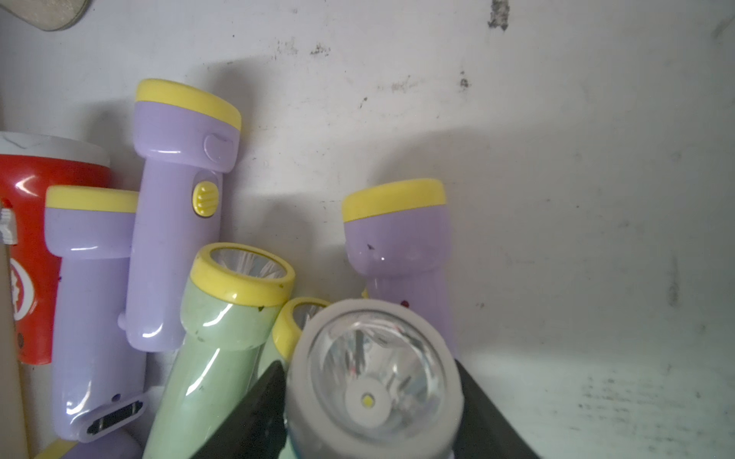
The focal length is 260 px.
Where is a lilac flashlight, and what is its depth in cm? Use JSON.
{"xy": [187, 123], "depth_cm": 11.6}
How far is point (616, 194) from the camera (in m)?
0.122
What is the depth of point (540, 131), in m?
0.129
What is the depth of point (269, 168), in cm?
15.1
